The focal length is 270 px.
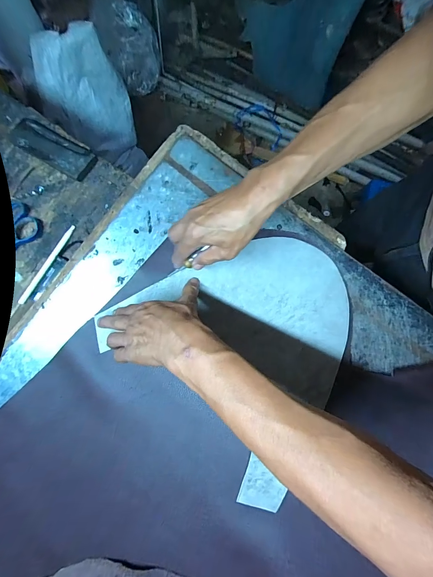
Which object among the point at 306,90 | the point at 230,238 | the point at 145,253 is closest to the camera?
the point at 230,238

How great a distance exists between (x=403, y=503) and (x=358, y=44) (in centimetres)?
156.1

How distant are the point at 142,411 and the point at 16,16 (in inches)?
71.47

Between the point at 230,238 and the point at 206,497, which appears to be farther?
the point at 206,497

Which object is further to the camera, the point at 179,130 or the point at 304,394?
the point at 179,130

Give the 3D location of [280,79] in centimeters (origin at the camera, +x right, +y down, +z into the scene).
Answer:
(30.9, -100.9, 132.2)

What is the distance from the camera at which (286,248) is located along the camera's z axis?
1.312 ft

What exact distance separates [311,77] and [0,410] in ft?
5.29

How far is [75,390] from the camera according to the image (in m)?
0.40

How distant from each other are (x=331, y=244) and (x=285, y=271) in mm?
77

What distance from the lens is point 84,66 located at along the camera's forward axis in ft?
2.69

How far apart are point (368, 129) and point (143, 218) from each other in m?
0.30

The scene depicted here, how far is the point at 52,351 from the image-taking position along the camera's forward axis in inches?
15.69

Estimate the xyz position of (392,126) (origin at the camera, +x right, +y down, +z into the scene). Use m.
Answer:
(0.175, -0.161, 0.273)

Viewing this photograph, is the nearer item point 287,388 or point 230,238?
point 230,238

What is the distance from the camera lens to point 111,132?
98.5 centimetres

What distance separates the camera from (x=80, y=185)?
45.5cm

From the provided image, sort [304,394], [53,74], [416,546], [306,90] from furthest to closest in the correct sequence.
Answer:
[306,90], [53,74], [304,394], [416,546]

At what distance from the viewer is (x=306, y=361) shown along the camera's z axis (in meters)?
0.38

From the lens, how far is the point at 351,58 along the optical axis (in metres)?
1.18

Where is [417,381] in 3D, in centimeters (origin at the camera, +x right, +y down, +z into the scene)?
(26.1, 12.1, 35.6)

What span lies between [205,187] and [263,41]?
1325mm

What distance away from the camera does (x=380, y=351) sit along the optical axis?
38.2 cm
